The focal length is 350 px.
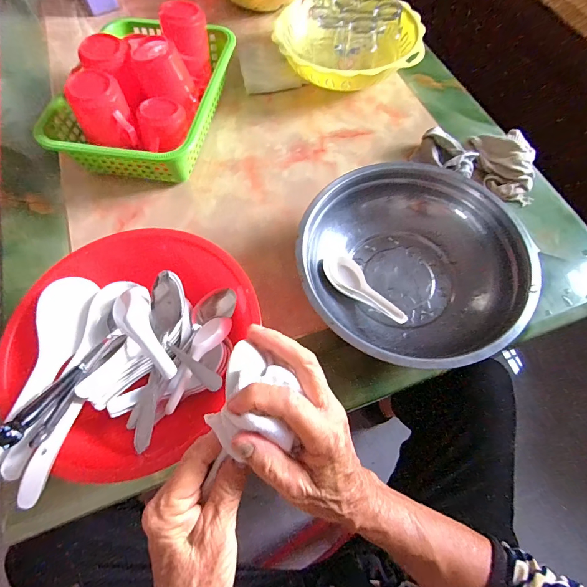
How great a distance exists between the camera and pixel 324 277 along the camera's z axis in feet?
1.416

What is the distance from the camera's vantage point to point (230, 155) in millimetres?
552

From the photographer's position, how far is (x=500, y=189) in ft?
1.627

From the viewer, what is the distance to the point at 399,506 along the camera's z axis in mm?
264

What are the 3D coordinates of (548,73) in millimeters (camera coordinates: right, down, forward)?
(672, -581, 925)

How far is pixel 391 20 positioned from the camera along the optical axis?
0.546 metres

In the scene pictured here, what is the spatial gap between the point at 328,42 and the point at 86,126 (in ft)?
1.366

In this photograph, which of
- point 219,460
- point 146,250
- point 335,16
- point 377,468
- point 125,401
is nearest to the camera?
point 219,460

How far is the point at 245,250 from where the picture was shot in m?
0.479

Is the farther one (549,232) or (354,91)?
(354,91)

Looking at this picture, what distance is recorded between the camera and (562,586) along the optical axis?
0.866 feet

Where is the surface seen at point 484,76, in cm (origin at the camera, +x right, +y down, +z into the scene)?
(60.6, -68.9, 111.4)

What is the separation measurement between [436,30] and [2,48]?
4.003 feet

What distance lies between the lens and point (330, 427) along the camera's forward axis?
0.227 metres

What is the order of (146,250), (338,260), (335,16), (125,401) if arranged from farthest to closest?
(335,16) > (338,260) > (146,250) > (125,401)

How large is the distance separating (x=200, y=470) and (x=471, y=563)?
0.221m

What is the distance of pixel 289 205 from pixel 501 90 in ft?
3.371

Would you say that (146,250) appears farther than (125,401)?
Yes

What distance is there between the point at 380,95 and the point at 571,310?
44.4cm

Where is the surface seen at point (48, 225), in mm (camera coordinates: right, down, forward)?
(-348, -97, 498)

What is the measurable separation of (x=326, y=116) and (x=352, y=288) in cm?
32.4

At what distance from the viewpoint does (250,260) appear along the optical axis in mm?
472

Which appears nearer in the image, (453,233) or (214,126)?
(453,233)
